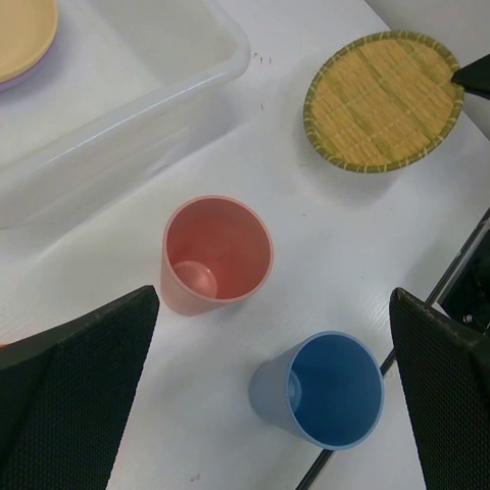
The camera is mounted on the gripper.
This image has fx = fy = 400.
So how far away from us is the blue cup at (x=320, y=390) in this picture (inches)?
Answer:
It's roughly 15.4 in from the lens.
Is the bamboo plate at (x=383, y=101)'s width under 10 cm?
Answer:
No
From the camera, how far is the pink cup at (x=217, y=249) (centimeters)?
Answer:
It's 39.4 cm away.
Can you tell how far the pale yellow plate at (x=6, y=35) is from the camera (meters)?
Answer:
0.409 m or so.
